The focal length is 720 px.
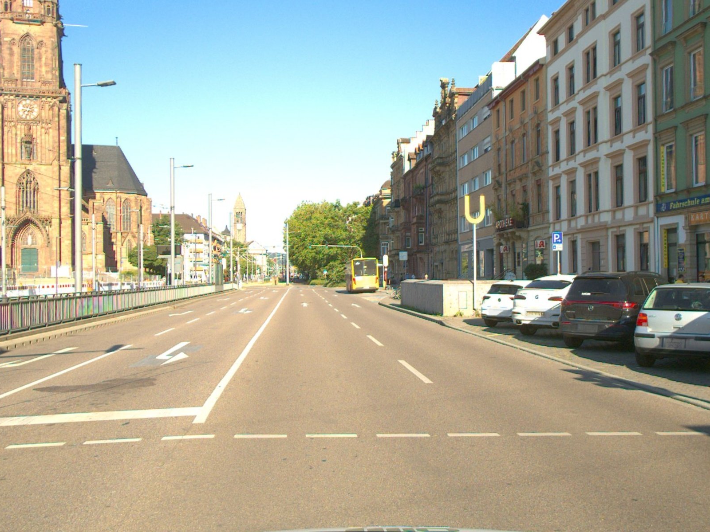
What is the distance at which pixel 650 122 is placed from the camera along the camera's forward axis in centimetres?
3372

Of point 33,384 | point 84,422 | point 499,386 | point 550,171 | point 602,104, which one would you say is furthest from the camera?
point 550,171

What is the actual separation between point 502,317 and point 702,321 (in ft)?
35.6

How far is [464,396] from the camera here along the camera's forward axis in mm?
9234

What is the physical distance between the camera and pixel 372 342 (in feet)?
56.7

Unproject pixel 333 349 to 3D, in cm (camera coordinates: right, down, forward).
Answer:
(-48, 171, 1547)

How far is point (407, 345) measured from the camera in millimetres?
16370

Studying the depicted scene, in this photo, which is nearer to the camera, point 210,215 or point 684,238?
point 684,238

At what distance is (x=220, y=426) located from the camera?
24.3 feet

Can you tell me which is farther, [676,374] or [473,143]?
[473,143]

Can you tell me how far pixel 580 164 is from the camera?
4129cm

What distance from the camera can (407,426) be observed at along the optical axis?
743 cm

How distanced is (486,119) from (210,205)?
26.0 metres

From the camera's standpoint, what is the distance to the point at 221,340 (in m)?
18.1

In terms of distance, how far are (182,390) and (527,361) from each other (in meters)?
6.49

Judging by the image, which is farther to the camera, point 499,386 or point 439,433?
point 499,386

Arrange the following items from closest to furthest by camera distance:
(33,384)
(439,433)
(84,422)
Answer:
1. (439,433)
2. (84,422)
3. (33,384)

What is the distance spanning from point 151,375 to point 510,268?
1851 inches

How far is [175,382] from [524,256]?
45.3m

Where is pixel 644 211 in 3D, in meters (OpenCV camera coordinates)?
(14.13, -2.52, 34.76)

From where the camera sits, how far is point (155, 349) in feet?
53.7

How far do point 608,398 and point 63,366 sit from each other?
981 centimetres

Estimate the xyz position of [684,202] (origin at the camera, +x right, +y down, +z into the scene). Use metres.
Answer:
(14.24, -2.61, 30.75)
